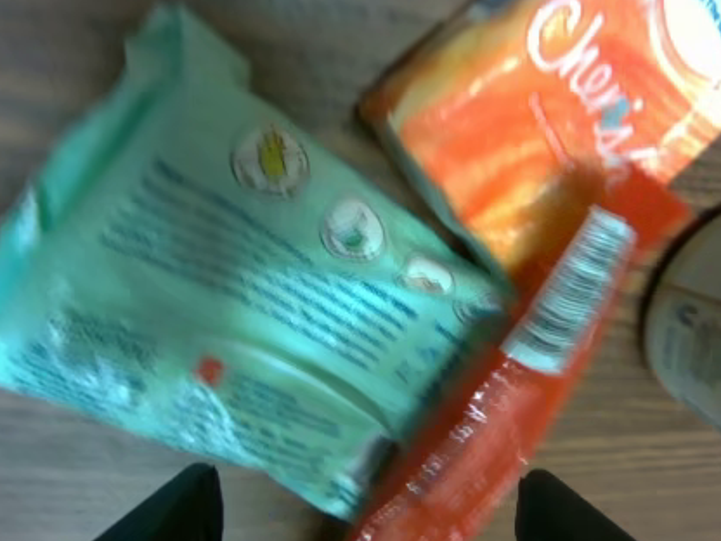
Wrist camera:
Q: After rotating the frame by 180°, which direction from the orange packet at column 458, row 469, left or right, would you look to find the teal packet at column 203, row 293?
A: right
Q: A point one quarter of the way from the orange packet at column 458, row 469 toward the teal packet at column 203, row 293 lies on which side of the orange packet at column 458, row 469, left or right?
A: left
